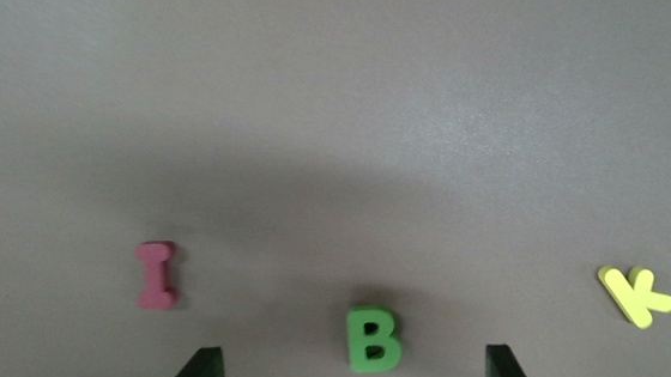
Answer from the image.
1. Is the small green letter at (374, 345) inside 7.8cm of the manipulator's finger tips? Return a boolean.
true
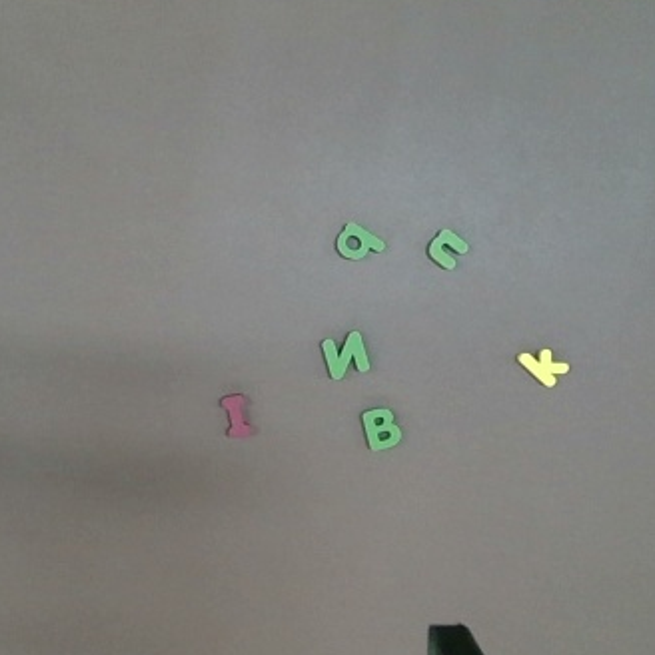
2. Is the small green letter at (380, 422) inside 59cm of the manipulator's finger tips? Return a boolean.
true
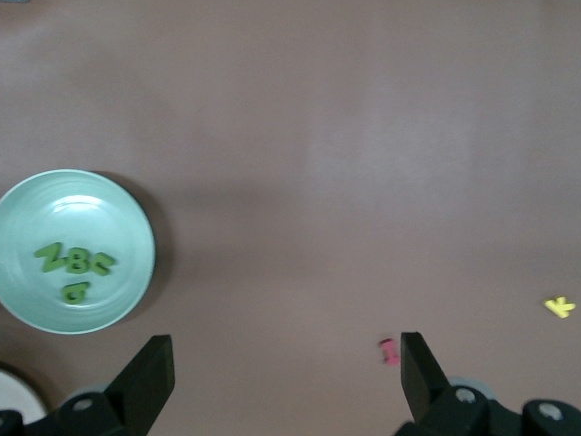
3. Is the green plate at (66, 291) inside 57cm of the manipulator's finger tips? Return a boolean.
true
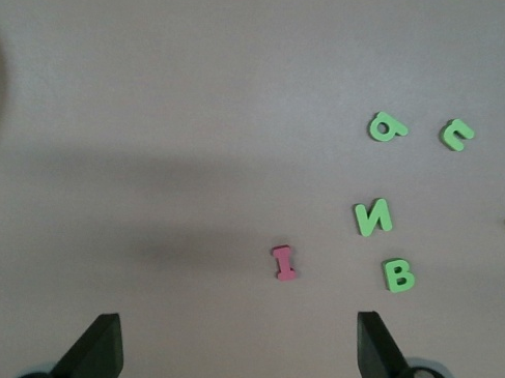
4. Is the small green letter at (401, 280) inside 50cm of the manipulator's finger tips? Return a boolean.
true
